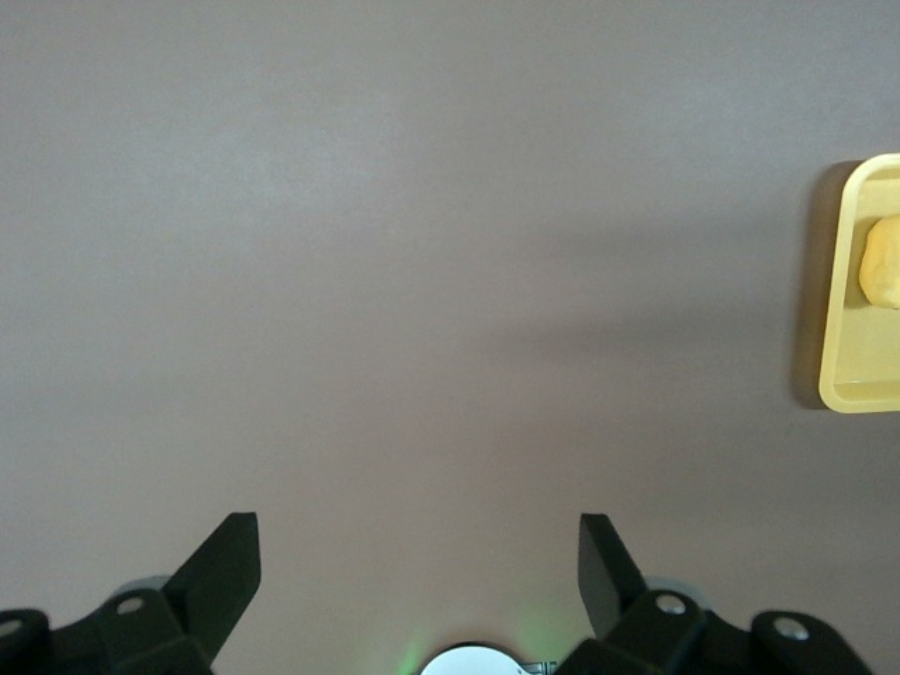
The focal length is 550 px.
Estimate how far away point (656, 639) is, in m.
0.096
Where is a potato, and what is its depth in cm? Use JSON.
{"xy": [879, 270], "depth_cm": 52.7}
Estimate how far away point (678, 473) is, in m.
0.606
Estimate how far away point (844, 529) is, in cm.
61.6
